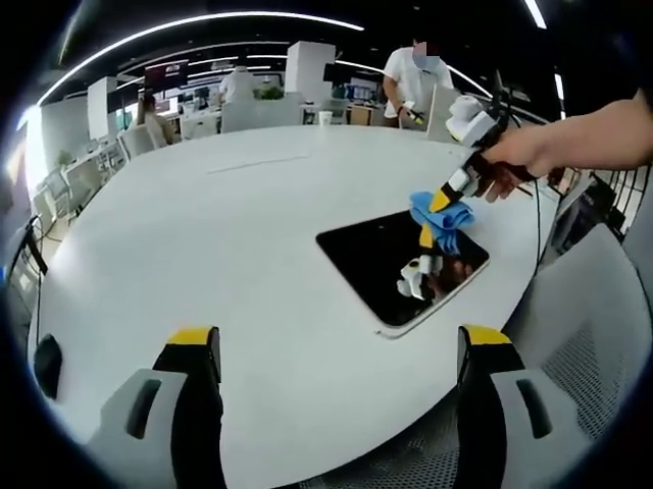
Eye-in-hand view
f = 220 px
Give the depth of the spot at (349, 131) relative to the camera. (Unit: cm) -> Close to 104 cm.
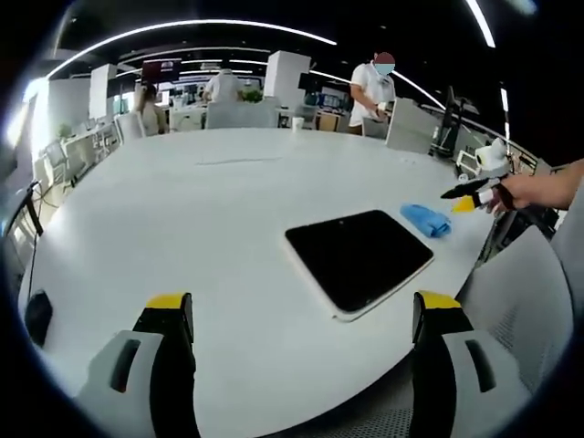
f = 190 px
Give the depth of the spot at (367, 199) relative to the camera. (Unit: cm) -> Close to 46 cm.
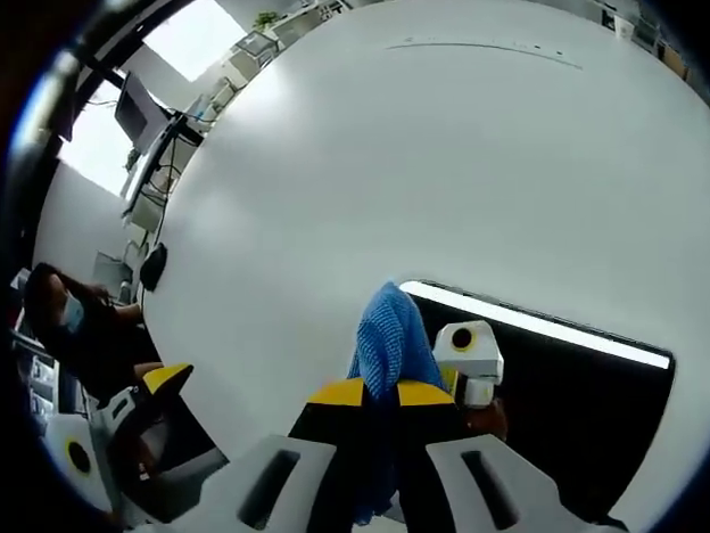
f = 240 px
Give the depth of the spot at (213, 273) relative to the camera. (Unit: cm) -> Close to 24 cm.
